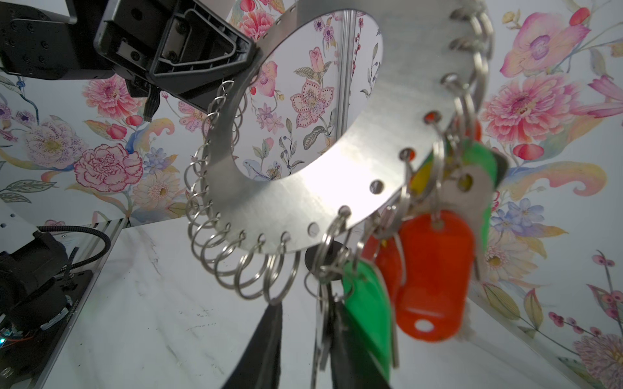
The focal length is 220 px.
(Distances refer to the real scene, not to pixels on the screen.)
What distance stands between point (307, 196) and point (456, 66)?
0.191ft

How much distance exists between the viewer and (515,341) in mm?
371

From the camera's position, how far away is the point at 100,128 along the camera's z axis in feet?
1.887

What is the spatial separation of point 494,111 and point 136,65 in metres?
0.547

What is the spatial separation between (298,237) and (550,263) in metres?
0.522

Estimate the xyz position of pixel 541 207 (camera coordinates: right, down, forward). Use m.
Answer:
(0.403, 0.037, 0.370)

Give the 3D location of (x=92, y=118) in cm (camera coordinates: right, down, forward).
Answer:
(-54.5, -15.8, 56.2)

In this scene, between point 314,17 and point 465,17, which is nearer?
point 465,17

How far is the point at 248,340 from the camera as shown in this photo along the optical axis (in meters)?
0.364

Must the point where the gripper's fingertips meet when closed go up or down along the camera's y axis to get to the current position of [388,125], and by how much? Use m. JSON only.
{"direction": "up", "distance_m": 0.068}

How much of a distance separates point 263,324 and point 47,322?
540 mm

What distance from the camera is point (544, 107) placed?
0.350 meters

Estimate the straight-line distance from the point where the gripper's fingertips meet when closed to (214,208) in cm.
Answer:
6.2

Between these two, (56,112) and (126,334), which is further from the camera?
(56,112)

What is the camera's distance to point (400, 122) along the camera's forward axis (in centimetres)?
6.7

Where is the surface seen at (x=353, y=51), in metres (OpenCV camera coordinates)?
(0.167, -0.418, 0.731)

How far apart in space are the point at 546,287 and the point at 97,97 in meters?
1.027

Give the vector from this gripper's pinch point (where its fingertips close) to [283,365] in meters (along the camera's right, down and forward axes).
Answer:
(-0.031, 0.209, 0.238)

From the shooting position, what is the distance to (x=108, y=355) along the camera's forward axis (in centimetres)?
34.1

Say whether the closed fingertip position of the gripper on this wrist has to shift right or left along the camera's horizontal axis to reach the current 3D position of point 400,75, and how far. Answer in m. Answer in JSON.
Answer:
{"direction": "right", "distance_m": 0.033}

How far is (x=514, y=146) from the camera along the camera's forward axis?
0.391 m

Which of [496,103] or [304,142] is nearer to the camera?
[496,103]

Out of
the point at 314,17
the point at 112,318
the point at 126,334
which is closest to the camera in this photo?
the point at 314,17

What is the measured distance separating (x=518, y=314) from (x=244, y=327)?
0.512 meters

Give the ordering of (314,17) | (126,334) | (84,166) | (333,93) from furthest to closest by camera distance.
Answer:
(333,93)
(84,166)
(126,334)
(314,17)

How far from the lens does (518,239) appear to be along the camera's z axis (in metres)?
0.403

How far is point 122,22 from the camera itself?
0.482ft
